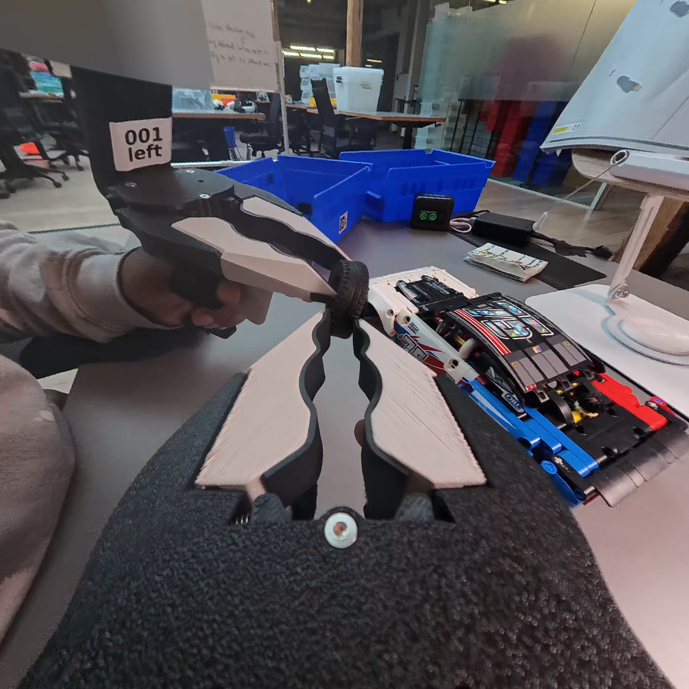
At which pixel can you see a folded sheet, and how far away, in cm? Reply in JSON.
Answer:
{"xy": [505, 261], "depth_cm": 43.6}

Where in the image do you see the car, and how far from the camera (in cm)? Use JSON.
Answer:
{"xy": [503, 357], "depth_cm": 19.8}

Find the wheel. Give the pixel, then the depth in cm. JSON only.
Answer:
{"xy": [352, 283], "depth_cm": 14.4}

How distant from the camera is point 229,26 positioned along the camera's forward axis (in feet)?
5.642

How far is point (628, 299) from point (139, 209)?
541 mm

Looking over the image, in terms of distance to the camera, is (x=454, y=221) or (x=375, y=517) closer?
(x=375, y=517)

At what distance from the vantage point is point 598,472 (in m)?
0.160

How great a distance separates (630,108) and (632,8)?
133 millimetres

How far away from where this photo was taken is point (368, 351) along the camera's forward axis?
0.106 m

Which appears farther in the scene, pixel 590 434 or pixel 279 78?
pixel 279 78

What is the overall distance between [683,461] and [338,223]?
48.2 centimetres

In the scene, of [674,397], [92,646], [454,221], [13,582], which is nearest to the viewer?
[92,646]

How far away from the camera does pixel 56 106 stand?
11.662 feet

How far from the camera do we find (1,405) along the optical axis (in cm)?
18.2

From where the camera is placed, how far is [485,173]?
0.638 meters

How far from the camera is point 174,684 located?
0.037m

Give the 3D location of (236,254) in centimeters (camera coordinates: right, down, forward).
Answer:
(-5.7, -4.8, 15.2)

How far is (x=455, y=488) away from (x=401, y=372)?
1.55 inches

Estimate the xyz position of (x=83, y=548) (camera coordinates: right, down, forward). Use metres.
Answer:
(-0.148, 0.116, 0.164)

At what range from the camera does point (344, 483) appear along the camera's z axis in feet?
0.642
